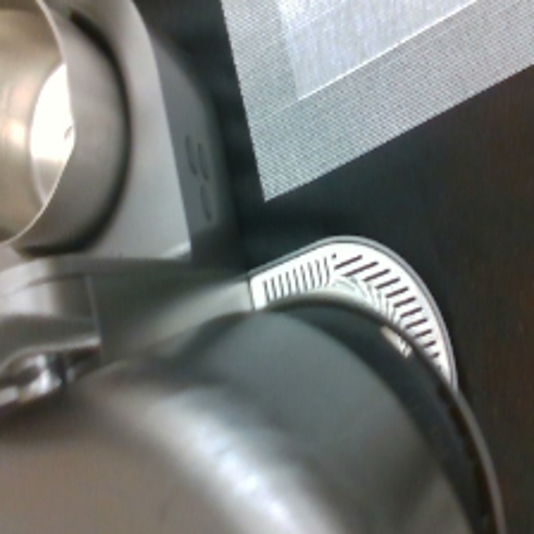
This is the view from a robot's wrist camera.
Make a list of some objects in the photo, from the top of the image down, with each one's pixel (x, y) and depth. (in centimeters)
- gray woven placemat: [325, 84]; 44.0 cm
- metal cup: [63, 115]; 38.0 cm

